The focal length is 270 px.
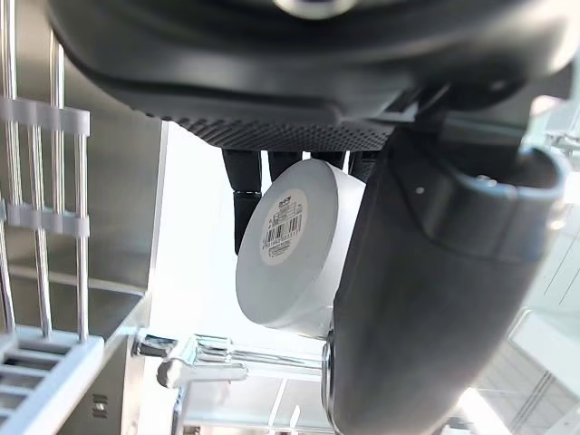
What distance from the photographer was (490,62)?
0.132 ft

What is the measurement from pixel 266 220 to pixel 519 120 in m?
0.090

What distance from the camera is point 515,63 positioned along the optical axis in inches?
1.60

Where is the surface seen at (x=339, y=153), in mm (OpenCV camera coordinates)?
(16, -34, 121)

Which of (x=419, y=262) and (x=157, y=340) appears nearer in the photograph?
(x=419, y=262)

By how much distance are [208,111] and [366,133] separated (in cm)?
4.6

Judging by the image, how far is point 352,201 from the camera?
8.8cm

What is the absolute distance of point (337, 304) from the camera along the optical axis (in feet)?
0.218

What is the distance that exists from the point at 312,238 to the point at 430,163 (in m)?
0.049

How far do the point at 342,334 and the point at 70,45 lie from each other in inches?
2.95

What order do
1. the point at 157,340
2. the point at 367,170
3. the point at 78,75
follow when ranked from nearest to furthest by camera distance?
the point at 367,170, the point at 78,75, the point at 157,340

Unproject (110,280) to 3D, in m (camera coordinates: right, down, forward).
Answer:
(-0.258, 0.067, 0.361)

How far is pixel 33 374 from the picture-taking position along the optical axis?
0.214 meters

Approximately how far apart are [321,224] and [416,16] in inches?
2.32

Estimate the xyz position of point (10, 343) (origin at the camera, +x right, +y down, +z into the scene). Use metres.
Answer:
(-0.255, 0.098, 0.228)

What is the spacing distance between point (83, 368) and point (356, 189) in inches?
11.53

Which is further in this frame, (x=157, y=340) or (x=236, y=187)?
(x=157, y=340)

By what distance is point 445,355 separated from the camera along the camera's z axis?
5.2 centimetres

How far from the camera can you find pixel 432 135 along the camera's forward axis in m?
0.046

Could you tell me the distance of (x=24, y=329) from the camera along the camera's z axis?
250 millimetres

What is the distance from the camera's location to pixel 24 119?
0.608 feet

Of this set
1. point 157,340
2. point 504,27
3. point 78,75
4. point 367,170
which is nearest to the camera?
point 504,27

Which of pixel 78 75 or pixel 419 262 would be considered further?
pixel 78 75
